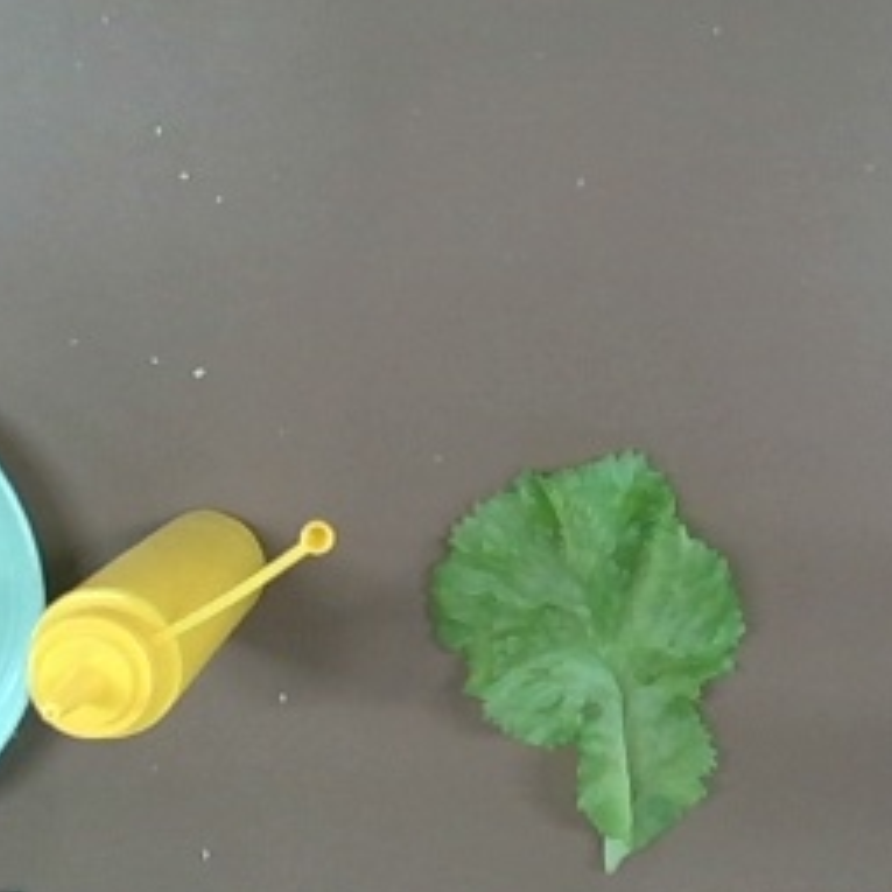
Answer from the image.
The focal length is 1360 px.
**Question:** Is the leaf seen at (585, 610)'s width under 20 centimetres?
**Answer:** Yes

